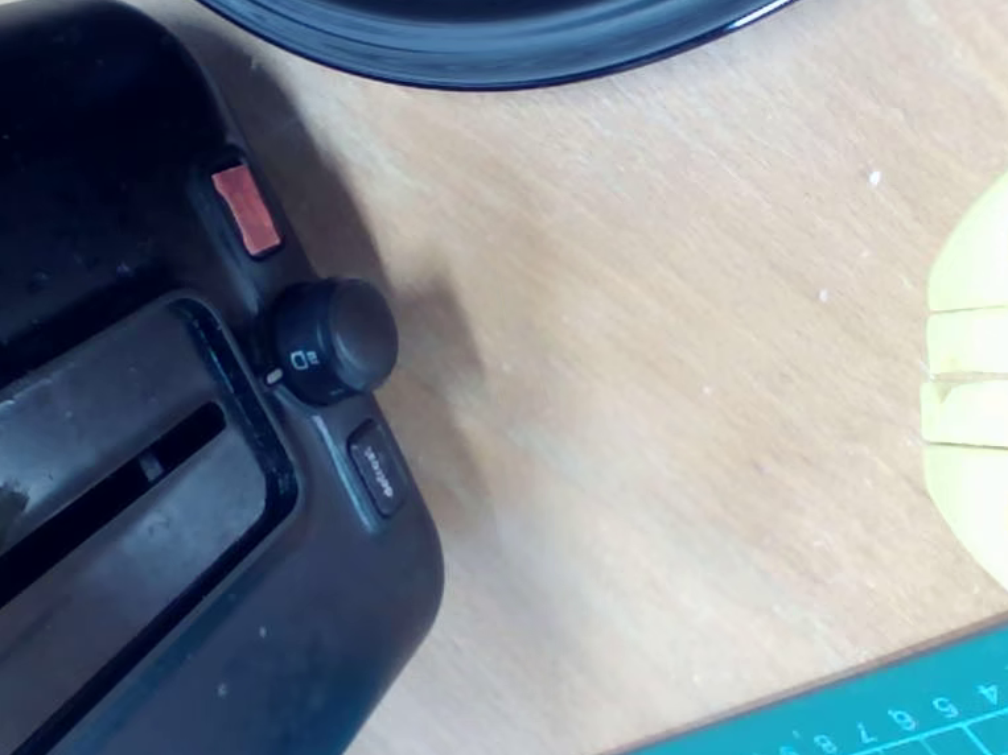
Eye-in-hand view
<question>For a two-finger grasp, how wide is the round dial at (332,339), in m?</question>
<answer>0.046 m</answer>
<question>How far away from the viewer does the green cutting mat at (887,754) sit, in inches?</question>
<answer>14.6 in</answer>
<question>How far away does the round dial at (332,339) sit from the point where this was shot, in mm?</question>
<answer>323 mm</answer>
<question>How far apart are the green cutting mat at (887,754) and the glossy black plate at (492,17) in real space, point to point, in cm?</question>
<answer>30.5 cm</answer>
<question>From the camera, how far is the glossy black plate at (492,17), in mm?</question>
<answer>319 mm</answer>
